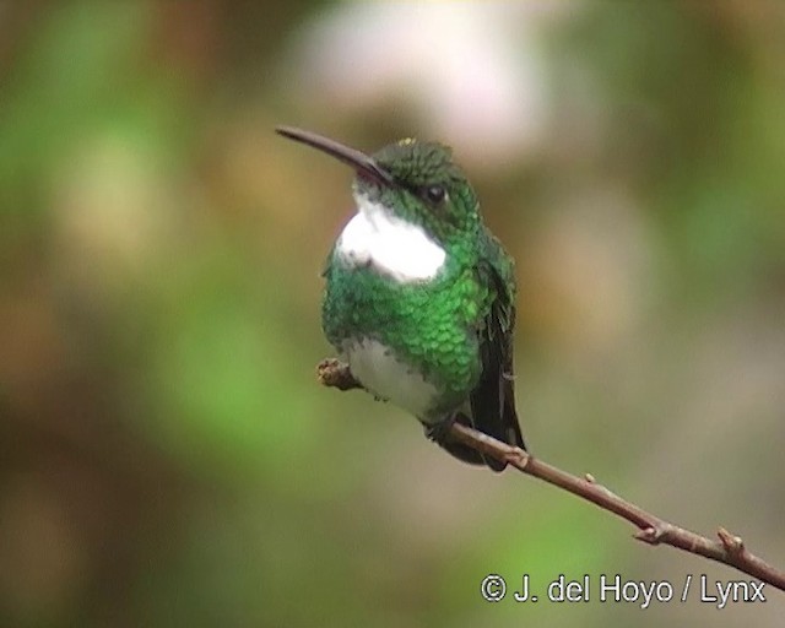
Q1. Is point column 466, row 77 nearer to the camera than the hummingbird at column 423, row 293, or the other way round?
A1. The hummingbird at column 423, row 293

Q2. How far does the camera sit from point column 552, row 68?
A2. Approximately 48.0 cm

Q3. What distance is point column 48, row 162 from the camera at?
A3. Approximately 47.7 cm

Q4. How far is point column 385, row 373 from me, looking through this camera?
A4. Approximately 35.4 cm

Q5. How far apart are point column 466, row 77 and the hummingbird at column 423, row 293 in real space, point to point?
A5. Approximately 11.1 cm

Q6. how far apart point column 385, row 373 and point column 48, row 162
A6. Approximately 15.4 cm

